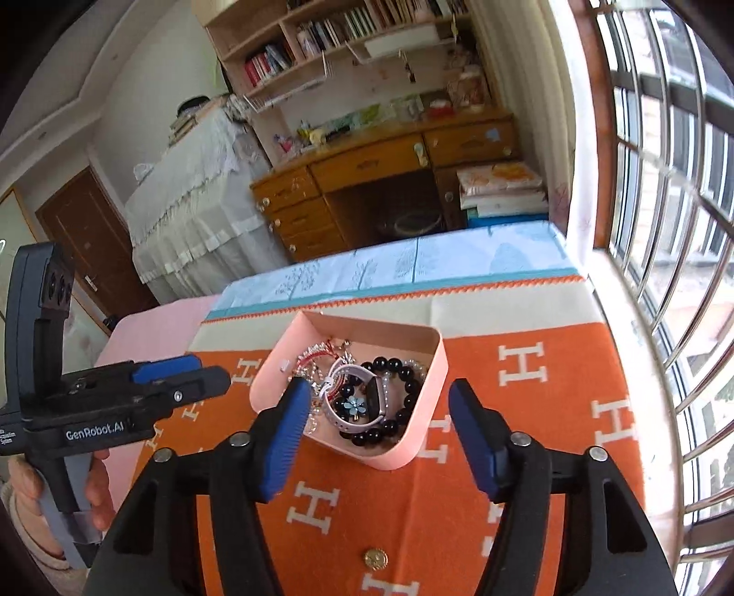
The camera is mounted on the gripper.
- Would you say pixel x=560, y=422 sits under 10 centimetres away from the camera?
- No
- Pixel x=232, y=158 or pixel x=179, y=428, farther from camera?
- Pixel x=232, y=158
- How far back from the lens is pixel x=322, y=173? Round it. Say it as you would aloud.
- One hundred seven centimetres
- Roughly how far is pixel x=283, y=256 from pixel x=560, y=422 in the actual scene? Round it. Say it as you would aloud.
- One hundred fifty-six centimetres
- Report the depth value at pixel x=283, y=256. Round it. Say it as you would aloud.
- One hundred fifty-two centimetres
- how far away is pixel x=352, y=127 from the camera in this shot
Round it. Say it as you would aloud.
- One hundred thirty-five centimetres
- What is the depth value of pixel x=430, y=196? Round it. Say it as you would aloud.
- One hundred thirty-seven centimetres
